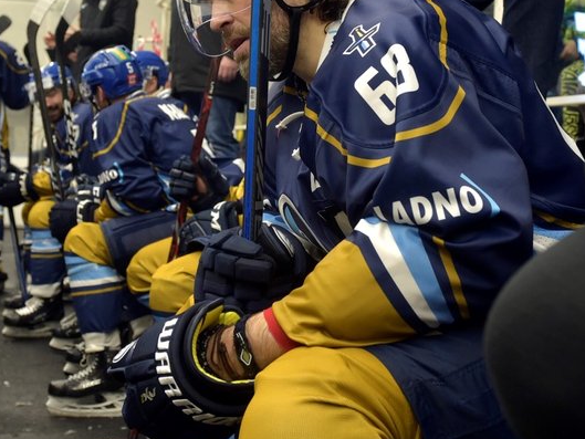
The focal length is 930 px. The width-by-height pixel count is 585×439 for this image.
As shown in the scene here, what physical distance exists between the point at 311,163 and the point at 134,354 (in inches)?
18.8

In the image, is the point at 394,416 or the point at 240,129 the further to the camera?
the point at 240,129

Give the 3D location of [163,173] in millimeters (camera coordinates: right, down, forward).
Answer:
(-629, -225, 4460)

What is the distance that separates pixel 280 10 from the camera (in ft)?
5.87

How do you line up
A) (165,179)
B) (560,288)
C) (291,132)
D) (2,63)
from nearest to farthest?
(560,288) → (291,132) → (165,179) → (2,63)

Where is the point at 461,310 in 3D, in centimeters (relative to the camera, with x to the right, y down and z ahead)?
(25, 13, 141)

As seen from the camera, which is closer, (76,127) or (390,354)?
(390,354)

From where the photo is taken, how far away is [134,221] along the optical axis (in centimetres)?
424

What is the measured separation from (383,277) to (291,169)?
57 centimetres

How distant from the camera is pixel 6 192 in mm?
5948

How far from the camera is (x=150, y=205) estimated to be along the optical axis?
436 centimetres

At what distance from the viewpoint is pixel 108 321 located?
4.12 metres

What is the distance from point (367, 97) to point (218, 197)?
2.04m

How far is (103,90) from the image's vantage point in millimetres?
4969

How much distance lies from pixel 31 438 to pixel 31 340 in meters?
1.79

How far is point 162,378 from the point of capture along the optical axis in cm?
155

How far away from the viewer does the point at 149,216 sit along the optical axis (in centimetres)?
429

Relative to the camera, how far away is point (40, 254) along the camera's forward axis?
5404 millimetres

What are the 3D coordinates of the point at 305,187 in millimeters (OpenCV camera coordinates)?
(25, -62, 1785)

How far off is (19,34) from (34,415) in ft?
31.9

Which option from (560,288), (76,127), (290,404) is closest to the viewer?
(560,288)

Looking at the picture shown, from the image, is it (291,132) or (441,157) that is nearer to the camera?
(441,157)

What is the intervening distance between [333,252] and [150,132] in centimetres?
323
